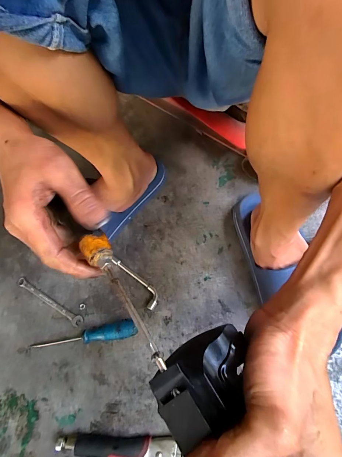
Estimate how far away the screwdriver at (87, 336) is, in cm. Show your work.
Edge pixels: (34, 348), (133, 320)
Actual size across the view ≈ 18.1 cm
Size in the image = √((133 − 34)² + (348 − 320)²) = 103 px
Focal length ≈ 270 px
Depth = focal length × actual size / size in the image = 270 × 18.1 / 103 = 47.4 cm
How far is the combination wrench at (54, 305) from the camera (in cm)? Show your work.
Edge pixels: (19, 278), (80, 323)
Actual size across the view ≈ 14.1 cm
Size in the image = √((80 − 19)² + (323 − 278)²) = 76 px
Depth = focal length × actual size / size in the image = 270 × 14.1 / 76 = 50.1 cm
